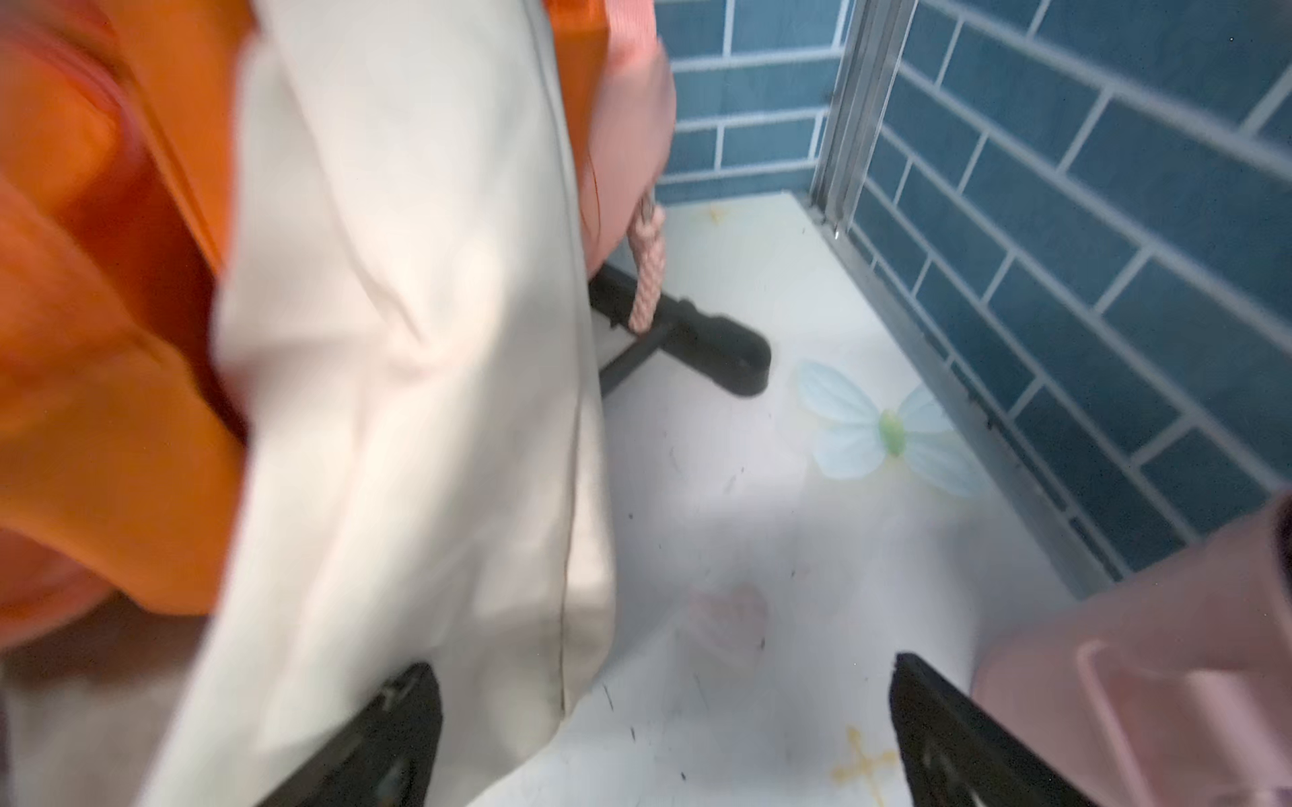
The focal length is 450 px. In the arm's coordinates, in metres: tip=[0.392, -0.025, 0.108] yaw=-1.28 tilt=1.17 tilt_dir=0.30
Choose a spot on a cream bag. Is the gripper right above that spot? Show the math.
Cream bag: pixel (418, 351)
Where the gripper would land: (659, 746)
Error right in the picture ~ -0.039 m
Error up in the picture ~ 0.036 m
Picture right, in the arm's axes = (cos(yaw), sin(yaw)) = (cos(-1.28), sin(-1.28)) = (0.287, -0.958)
Picture up, in the arm's axes = (-sin(yaw), cos(yaw)) = (0.958, 0.287)
Move = error right * picture right + error up * picture up = -0.039 * (0.287, -0.958) + 0.036 * (0.958, 0.287) = (0.023, 0.048) m
New position = tip + move = (0.392, -0.025) + (0.023, 0.048) = (0.415, 0.023) m
Length of the move = sqrt(0.023**2 + 0.048**2) = 0.053 m
Lined up (within 0.02 m)? 0.053 >= 0.02, so no
